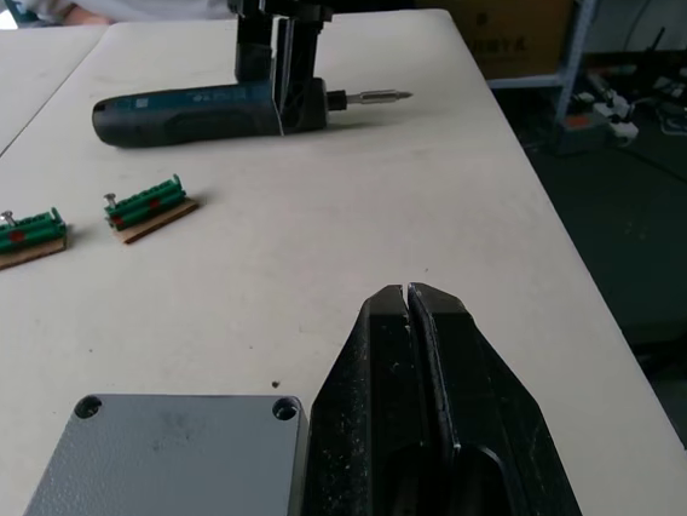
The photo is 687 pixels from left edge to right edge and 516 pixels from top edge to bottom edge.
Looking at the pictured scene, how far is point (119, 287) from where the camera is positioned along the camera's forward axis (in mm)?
258

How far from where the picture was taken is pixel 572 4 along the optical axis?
1250mm

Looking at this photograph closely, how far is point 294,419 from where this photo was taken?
14.3cm

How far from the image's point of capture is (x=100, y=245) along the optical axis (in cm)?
28.3

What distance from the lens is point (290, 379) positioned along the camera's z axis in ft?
0.70

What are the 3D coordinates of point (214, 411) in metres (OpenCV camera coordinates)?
(-0.040, 0.047, 0.146)

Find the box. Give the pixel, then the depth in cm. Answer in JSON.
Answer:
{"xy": [167, 474], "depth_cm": 13.4}

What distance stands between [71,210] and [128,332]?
119 millimetres

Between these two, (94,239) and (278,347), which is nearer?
(278,347)

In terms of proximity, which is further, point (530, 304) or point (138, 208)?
point (138, 208)

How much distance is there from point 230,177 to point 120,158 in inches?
3.57

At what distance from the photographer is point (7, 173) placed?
0.34 metres

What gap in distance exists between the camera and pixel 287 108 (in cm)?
32.8

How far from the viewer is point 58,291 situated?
0.851ft

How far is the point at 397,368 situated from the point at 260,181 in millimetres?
266

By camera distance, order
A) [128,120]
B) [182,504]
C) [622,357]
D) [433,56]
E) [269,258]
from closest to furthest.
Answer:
1. [182,504]
2. [622,357]
3. [269,258]
4. [128,120]
5. [433,56]

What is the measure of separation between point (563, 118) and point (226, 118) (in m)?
1.36

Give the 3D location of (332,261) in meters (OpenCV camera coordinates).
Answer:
(-0.006, 0.002, 0.263)
